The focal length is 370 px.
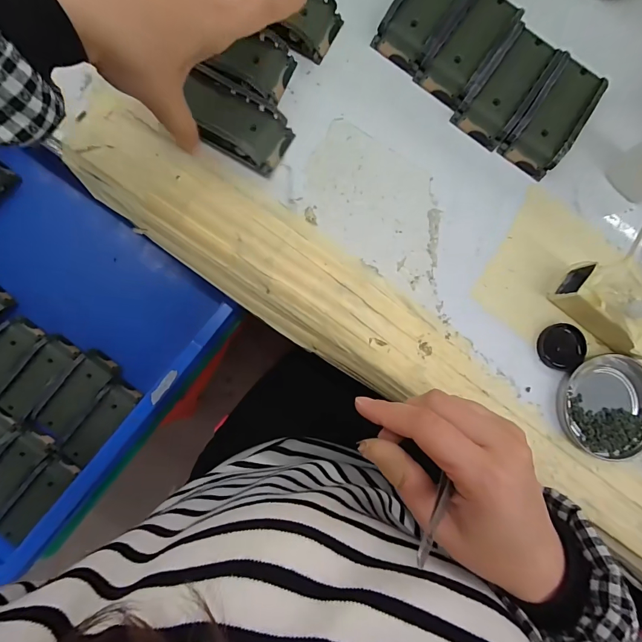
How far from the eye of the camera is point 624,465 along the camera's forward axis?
0.971 ft

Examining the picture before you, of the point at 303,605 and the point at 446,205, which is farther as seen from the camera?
the point at 446,205

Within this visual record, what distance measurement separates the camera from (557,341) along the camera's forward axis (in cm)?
29.3

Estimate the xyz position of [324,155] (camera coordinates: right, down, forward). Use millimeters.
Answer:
(3, -130, 287)

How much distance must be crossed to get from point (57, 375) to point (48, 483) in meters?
0.118

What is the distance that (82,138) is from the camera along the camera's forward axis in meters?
0.270

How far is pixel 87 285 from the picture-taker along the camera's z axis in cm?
43.7

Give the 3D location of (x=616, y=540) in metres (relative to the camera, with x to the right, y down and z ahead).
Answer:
(0.227, 0.168, 0.292)

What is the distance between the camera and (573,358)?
0.954 ft

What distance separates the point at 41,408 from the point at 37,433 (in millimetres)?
31

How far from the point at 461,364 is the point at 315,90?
0.798ft

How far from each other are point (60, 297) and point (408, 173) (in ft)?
1.346

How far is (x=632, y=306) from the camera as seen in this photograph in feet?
0.870

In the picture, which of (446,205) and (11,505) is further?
(11,505)

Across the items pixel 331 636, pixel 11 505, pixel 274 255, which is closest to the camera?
pixel 331 636

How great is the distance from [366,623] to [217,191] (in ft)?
0.900

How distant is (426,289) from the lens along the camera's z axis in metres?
0.289

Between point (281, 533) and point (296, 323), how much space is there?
5.48 inches

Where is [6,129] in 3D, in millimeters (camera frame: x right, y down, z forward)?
(-133, -81, 152)

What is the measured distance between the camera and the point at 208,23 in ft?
0.643

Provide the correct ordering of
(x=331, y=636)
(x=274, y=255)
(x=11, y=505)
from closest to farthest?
1. (x=331, y=636)
2. (x=274, y=255)
3. (x=11, y=505)

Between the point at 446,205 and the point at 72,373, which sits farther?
the point at 72,373

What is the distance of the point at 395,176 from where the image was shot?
29.2 cm
